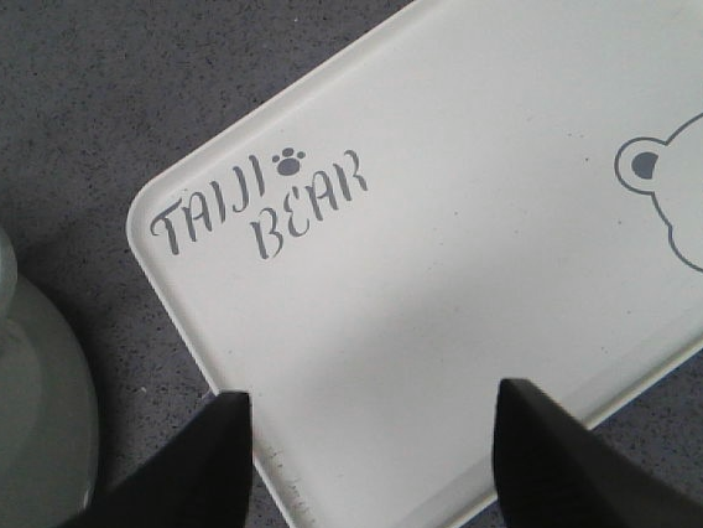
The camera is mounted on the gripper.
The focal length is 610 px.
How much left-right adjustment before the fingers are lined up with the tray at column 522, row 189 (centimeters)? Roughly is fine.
Right: 9 cm
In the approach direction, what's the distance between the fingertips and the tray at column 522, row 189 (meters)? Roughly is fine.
0.24 m
